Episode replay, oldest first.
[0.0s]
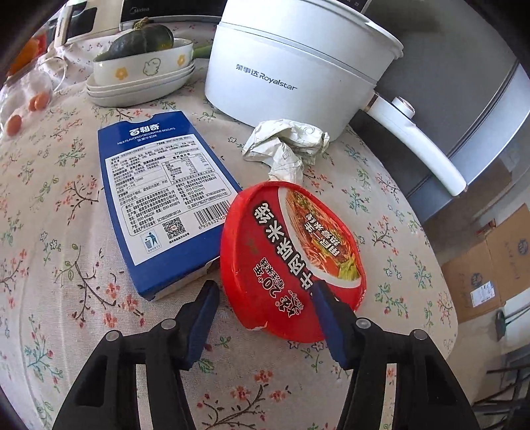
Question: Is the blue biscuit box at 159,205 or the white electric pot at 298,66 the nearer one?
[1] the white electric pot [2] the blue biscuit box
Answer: [2] the blue biscuit box

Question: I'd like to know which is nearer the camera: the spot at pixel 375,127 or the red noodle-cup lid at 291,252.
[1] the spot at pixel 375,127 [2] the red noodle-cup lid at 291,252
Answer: [2] the red noodle-cup lid at 291,252

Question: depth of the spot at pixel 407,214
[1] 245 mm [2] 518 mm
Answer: [1] 245 mm

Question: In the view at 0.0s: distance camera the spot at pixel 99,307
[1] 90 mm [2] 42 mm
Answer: [1] 90 mm

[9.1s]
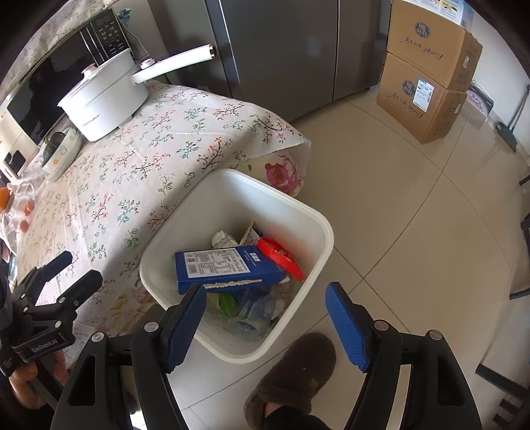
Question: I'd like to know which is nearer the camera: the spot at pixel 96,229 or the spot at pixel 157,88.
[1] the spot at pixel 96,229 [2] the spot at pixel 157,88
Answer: [1] the spot at pixel 96,229

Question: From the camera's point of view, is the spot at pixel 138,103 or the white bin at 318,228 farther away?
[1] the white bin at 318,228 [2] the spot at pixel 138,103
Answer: [2] the spot at pixel 138,103

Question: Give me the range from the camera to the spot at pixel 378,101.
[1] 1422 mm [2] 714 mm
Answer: [2] 714 mm

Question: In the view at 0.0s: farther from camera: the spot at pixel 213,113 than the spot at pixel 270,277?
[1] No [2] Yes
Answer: [2] Yes

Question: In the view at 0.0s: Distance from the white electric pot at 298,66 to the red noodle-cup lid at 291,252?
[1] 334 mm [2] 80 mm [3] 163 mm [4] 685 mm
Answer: [3] 163 mm

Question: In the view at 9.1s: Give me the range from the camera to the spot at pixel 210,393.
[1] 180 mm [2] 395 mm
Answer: [2] 395 mm

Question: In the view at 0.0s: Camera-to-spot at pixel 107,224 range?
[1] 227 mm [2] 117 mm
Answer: [2] 117 mm

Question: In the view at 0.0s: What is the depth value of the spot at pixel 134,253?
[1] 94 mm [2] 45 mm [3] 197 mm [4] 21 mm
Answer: [1] 94 mm

